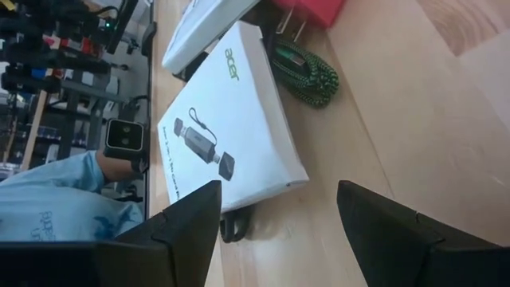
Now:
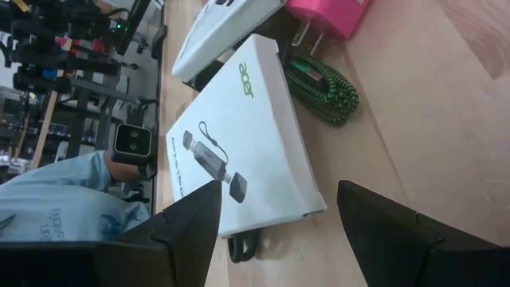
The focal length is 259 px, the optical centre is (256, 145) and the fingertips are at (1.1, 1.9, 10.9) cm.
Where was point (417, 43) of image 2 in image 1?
[391, 28]
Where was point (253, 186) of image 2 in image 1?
[240, 163]
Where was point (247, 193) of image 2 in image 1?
[234, 170]
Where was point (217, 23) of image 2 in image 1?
[205, 13]
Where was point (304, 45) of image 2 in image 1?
[287, 33]
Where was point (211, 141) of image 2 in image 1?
[201, 125]
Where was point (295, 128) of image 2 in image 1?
[278, 108]
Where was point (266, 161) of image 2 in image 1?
[252, 140]
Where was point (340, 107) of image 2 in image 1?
[322, 89]
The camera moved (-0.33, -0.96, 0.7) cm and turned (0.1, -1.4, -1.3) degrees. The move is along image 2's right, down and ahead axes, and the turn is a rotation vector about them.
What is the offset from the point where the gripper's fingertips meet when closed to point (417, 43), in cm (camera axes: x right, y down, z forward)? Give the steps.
Match in image 1: (391, 28)
Lens distortion: small
Without the rotation = (391, 28) rotated by (-0.1, 1.4, 1.3) degrees = (402, 30)
Parallax in x = 402 - 417 = -15 px
Pixels from centre = 402 - 256 = 146 px
Depth = (focal length * move right - pixels from centre * move ahead) / parallax = (259 * (-0.33) - 146 * 0.7) / (-15) = (-85.47 - 102.2) / (-15) = -187.67 / (-15) = 12.5 cm
Right of the camera: about 7.9 cm
Down from the camera: about -5.0 cm
From the fingertips = (right, down, depth) - fingertips = (7.9, -5.0, 12.5) - (1.1, 1.9, 10.9) = (6.8, -6.9, 1.6) cm
Between the fingers? no
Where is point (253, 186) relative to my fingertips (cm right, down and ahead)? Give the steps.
Match in image 1: (240, 163)
Lens distortion: small
Without the rotation = (240, 163) rotated by (-0.1, 1.4, 1.3) degrees = (246, 163)
Parallax in y = 163 - 186 = -23 px
Pixels from centre = 163 - 145 = 18 px
Depth = (focal length * move down - pixels from centre * move ahead) / parallax = (259 * (-0.96) - 18 * 0.7) / (-23) = (-248.64 - 12.6) / (-23) = -261.24 / (-23) = 11.4 cm
Right of the camera = (x - centre x) * depth / focal length = (253 - 256) * 11.4 / 259 = -0.1 cm
Down from the camera = (y - centre y) * depth / focal length = (186 - 145) * 11.4 / 259 = 1.8 cm
From the fingertips = (right, down, depth) - fingertips = (-0.1, 1.8, 11.4) - (1.1, 1.9, 10.9) = (-1.2, -0.1, 0.5) cm
Between the fingers? yes
